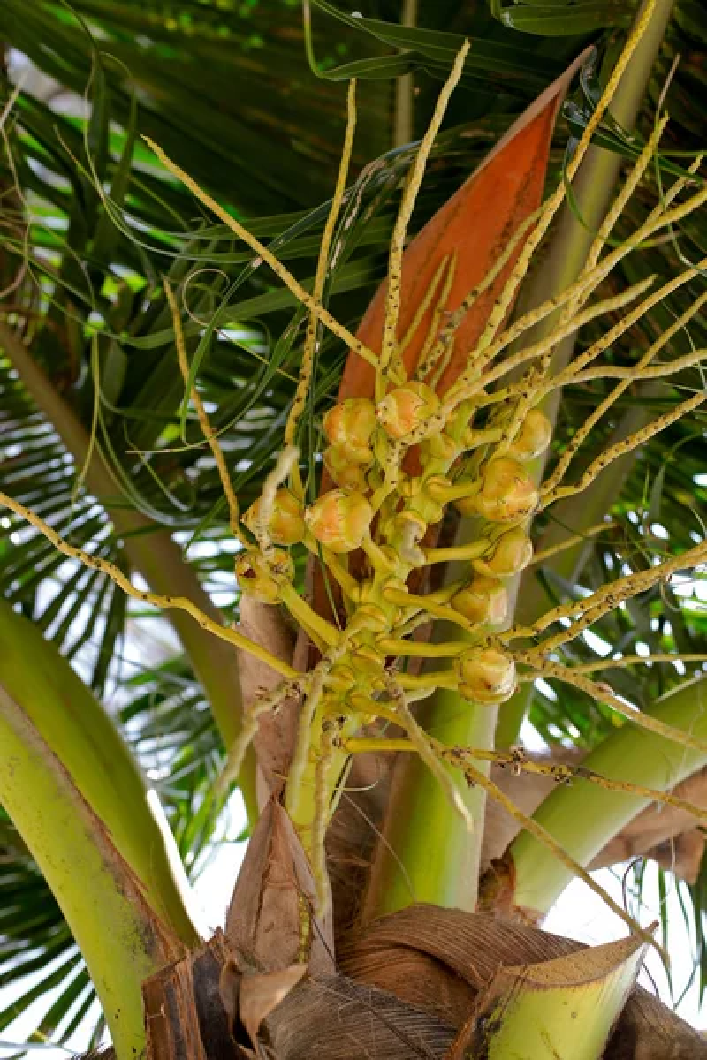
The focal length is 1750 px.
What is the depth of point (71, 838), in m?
1.252
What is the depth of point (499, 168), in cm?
130.8
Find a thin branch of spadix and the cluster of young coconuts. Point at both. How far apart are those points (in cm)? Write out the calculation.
Thin branch of spadix: pixel (320, 276), depth ≈ 110.1 cm
Cluster of young coconuts: pixel (414, 516), depth ≈ 108.2 cm
Offset in the image plane ≈ 16.2 cm
Depth offset = 110.1 − 108.2 = 1.9 cm
Straight-line distance = √(offset in the image plane² + depth offset²) = √(16.2² + 1.9²) = 16.3 cm
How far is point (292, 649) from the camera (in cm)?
129.3
